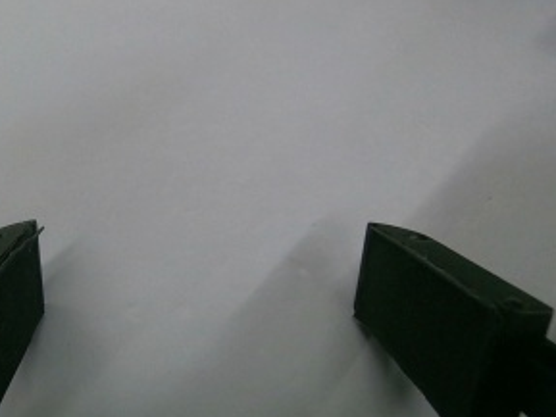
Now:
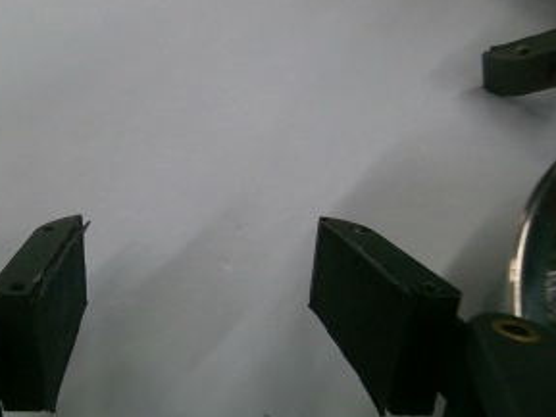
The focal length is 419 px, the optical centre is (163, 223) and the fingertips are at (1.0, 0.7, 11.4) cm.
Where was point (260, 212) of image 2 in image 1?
[338, 206]
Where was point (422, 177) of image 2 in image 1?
[539, 159]
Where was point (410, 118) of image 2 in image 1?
[515, 91]
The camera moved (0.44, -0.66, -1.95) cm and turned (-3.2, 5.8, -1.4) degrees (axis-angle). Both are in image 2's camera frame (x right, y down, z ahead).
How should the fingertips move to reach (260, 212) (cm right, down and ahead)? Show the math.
Same point in image 1: (338, 206)
Lens distortion: small
With the camera's turn undone = (338, 206) rotated by (3.2, -5.8, 1.4) degrees = (291, 187)
Disparity in x = 291 - 260 = 31 px
Pixels from centre = 291 - 163 = 128 px
Depth = (focal length * move right - pixels from centre * move ahead) / disparity = (419 * 0.44 - 128 * (-1.95)) / 31 = (184.36 - (-249.6)) / 31 = 433.96 / 31 = 14.0 cm
Right of the camera = (x - centre x) * depth / focal length = (260 - 163) * 14.0 / 419 = 3.2 cm
Down from the camera = (y - centre y) * depth / focal length = (212 - 223) * 14.0 / 419 = -0.4 cm
From the fingertips = (right, down, depth) - fingertips = (3.2, -0.4, 14.0) - (1.0, 0.7, 11.4) = (2.2, -1.1, 2.6) cm
Between the fingers? no
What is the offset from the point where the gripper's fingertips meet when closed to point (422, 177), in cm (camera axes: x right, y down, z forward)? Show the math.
Same point in image 1: (539, 159)
Lens distortion: small
With the camera's turn undone = (539, 159) rotated by (3.2, -5.8, 1.4) degrees = (473, 149)
Disparity in x = 473 - 422 = 51 px
Pixels from centre = 473 - 163 = 310 px
Depth = (focal length * move right - pixels from centre * move ahead) / disparity = (419 * 0.44 - 310 * (-1.95)) / 51 = (184.36 - (-604.5)) / 51 = 788.86 / 51 = 15.5 cm
Right of the camera = (x - centre x) * depth / focal length = (422 - 163) * 15.5 / 419 = 9.6 cm
Down from the camera = (y - centre y) * depth / focal length = (177 - 223) * 15.5 / 419 = -1.7 cm
From the fingertips = (right, down, depth) - fingertips = (9.6, -1.7, 15.5) - (1.0, 0.7, 11.4) = (8.6, -2.4, 4.1) cm
Between the fingers? no
